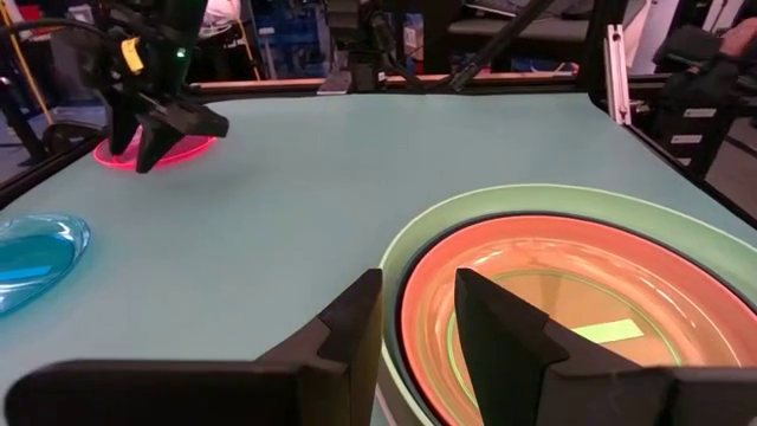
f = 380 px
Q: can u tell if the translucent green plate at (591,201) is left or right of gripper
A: right
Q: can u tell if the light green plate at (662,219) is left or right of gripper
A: right
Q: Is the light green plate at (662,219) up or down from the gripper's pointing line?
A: down
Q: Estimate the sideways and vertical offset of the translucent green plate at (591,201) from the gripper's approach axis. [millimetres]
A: 159 to the right, 38 down
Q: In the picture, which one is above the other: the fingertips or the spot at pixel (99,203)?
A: the spot at pixel (99,203)
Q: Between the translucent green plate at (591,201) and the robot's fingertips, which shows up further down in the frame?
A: the robot's fingertips
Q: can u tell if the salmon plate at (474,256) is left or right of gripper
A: right
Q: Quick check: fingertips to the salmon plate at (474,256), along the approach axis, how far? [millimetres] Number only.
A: 142
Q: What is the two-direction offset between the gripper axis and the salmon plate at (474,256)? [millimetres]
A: 53 to the right, 59 down
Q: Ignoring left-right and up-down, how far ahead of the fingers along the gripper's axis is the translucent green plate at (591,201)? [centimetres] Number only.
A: 19.7
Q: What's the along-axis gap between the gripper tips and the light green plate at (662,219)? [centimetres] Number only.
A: 17.2
